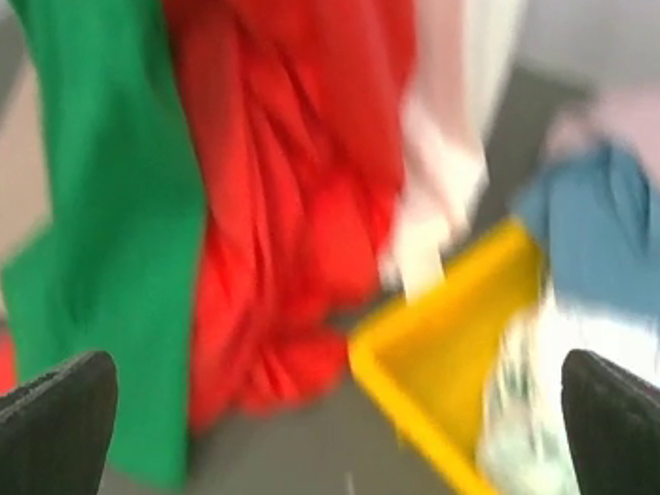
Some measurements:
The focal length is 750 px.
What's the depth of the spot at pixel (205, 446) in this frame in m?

Maybe 0.468 m.

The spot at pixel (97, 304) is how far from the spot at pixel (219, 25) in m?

roughly 0.176 m

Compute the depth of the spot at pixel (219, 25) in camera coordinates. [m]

Maybe 0.396 m.

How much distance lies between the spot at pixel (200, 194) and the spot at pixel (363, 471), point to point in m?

It's about 0.192 m.

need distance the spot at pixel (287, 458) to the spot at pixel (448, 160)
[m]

Roughly 0.217 m in a straight line.

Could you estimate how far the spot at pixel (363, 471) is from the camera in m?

It's about 0.447 m away.

